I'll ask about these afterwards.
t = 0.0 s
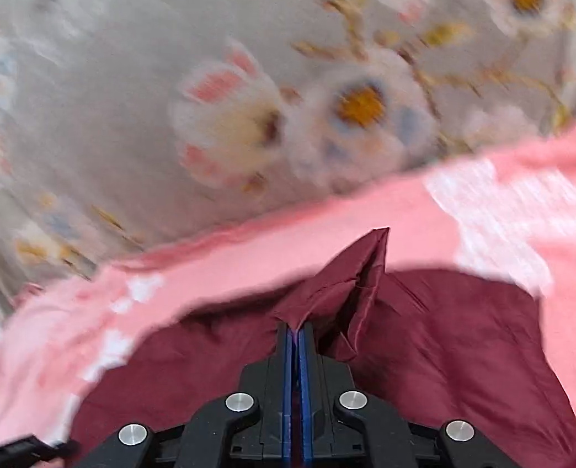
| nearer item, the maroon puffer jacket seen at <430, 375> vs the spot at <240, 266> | The maroon puffer jacket seen at <430, 375> |
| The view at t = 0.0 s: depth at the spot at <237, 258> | 546 mm |
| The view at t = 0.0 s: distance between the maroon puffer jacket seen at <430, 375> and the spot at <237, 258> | 378 mm |
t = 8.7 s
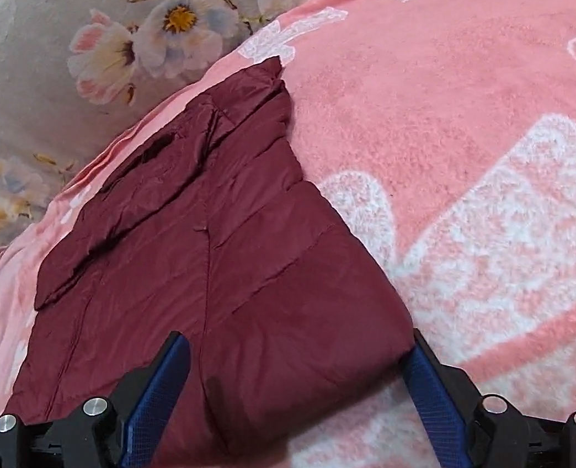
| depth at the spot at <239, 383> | 121 mm |
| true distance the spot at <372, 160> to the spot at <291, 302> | 106 mm |
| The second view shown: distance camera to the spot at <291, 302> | 137 mm |
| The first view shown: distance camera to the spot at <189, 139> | 454 mm |
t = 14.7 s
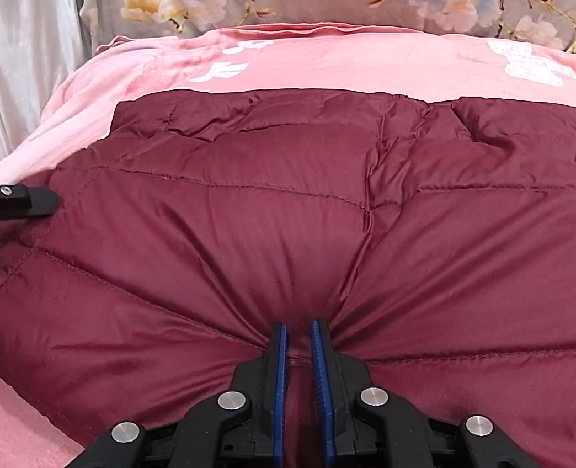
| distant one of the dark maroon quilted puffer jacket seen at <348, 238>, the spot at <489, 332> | The dark maroon quilted puffer jacket seen at <348, 238> |
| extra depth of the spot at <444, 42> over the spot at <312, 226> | 410 mm |
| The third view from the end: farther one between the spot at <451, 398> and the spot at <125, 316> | The spot at <125, 316> |
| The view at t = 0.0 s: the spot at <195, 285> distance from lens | 542 mm |
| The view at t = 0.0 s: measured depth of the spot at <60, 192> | 546 mm |
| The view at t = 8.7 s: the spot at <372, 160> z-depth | 197 mm |
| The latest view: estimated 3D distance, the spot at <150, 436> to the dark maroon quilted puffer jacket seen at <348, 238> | 99 mm |
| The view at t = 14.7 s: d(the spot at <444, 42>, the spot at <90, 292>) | 706 mm |
